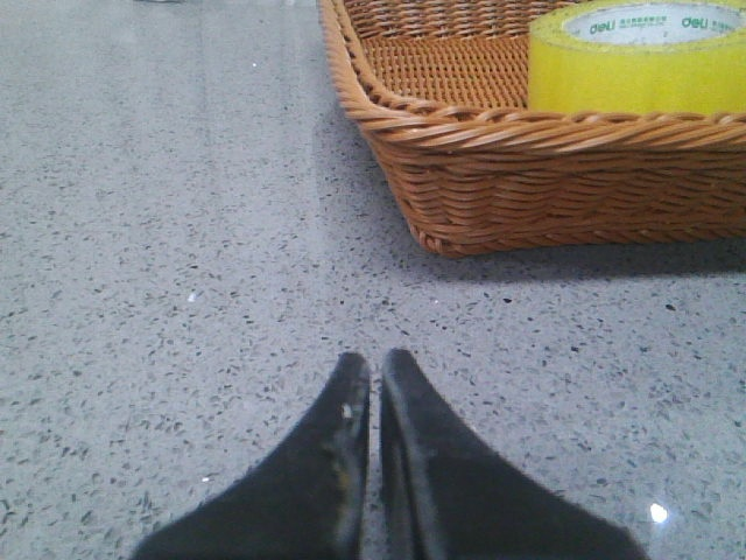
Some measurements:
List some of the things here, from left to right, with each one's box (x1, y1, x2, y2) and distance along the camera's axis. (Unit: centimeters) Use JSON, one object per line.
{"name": "brown wicker basket", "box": [318, 0, 746, 257], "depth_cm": 36.4}
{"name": "yellow tape roll", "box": [528, 0, 746, 114], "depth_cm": 23.9}

